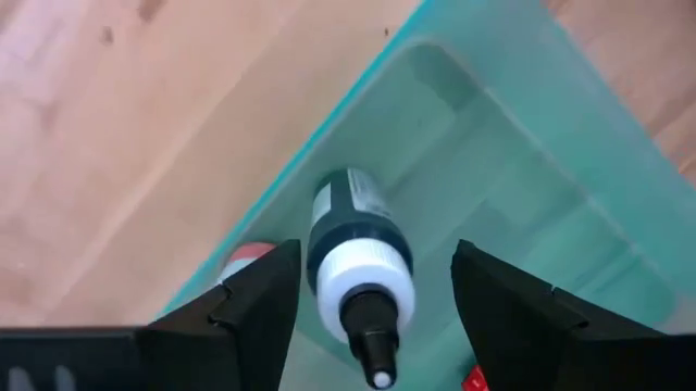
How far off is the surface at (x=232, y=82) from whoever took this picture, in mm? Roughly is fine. about 164 mm
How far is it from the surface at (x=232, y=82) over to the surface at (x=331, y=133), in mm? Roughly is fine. about 52 mm
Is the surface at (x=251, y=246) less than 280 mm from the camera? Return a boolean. true
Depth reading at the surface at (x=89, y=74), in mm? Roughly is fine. about 160 mm
